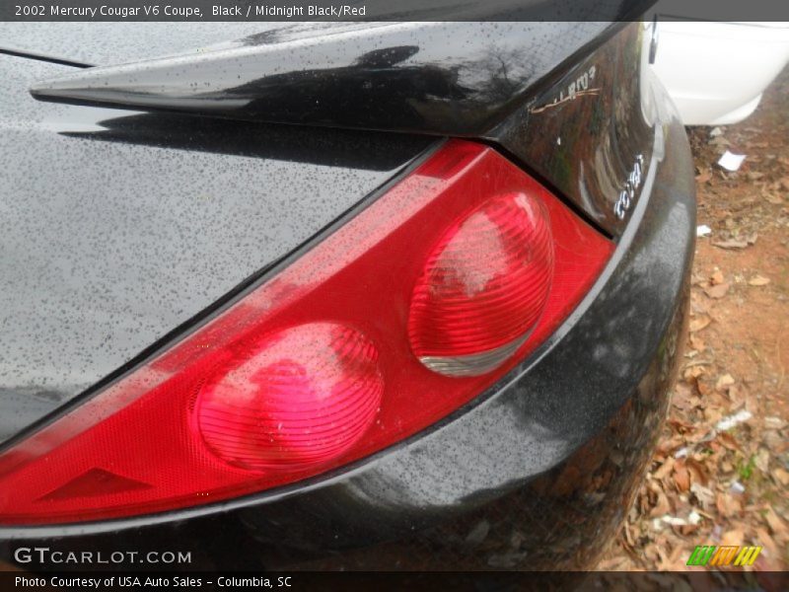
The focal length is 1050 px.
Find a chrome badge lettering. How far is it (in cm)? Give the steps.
Pixel: (629, 188)
Endpoints: (618, 218), (643, 155)
Apparent size = √((643 - 618)² + (218 - 155)²) = 68 px
Physical size ≈ 6.0 cm
Distance from the camera = focal length × physical size / apparent size = 1050 × 6.0 / 68 = 92.6 cm
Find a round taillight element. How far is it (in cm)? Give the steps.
Pixel: (292, 398)
Endpoints: (201, 433), (377, 364)
Apparent size = √((377 - 201)² + (433 - 364)²) = 189 px
Physical size ≈ 12.9 cm
Distance from the camera = focal length × physical size / apparent size = 1050 × 12.9 / 189 = 71.7 cm
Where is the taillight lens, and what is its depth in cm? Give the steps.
Pixel: (483, 287)
Endpoints: (436, 370), (533, 196)
Apparent size = √((533 - 436)² + (370 - 196)²) = 199 px
Physical size ≈ 14.1 cm
Distance from the camera = focal length × physical size / apparent size = 1050 × 14.1 / 199 = 74.4 cm
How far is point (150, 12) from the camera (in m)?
0.84
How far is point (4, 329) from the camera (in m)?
0.72
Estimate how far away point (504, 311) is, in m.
0.75
